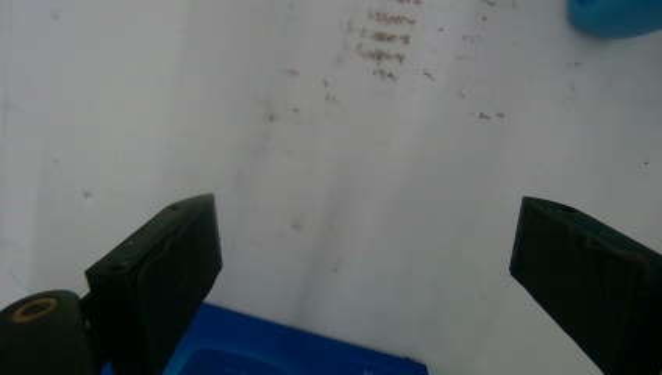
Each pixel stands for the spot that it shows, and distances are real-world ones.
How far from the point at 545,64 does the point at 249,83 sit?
0.610 ft

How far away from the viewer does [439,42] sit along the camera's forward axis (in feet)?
0.683

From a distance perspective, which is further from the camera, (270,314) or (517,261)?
(270,314)

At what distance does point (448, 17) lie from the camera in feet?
0.672

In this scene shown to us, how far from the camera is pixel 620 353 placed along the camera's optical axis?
0.201ft

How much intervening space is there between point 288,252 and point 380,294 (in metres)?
0.073

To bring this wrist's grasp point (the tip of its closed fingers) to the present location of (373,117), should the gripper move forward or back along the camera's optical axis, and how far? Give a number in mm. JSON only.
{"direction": "forward", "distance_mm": 107}

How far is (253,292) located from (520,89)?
8.99 inches

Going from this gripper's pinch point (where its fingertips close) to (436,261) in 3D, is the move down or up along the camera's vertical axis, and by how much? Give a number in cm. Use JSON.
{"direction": "down", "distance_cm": 4.4}

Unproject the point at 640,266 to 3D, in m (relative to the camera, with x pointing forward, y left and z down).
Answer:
(0.059, -0.054, 0.014)

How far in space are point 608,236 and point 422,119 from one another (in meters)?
0.161

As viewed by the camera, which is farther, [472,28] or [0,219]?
[0,219]

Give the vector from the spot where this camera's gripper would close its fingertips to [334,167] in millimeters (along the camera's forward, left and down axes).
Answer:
(115, 7, -21)

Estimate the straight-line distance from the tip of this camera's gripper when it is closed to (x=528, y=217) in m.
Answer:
0.049

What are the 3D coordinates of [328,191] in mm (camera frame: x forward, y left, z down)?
(232, 2, 2)

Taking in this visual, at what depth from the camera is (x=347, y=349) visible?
24.9 centimetres

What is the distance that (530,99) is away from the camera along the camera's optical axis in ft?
0.692

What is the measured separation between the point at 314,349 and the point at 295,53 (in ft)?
0.664

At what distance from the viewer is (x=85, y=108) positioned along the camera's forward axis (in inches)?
9.18

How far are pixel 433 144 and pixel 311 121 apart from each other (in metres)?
0.081

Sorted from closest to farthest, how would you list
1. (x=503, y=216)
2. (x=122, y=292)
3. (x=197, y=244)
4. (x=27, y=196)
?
(x=122, y=292), (x=197, y=244), (x=503, y=216), (x=27, y=196)

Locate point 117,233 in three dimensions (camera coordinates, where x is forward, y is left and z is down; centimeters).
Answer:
(25.1, 15.9, 3.4)

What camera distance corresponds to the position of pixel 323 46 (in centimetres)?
21.3

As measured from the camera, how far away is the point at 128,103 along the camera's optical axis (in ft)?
0.755

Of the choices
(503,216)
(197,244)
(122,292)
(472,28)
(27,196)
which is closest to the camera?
(122,292)

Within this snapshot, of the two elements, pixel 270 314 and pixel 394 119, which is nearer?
pixel 394 119

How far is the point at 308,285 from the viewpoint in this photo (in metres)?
0.248
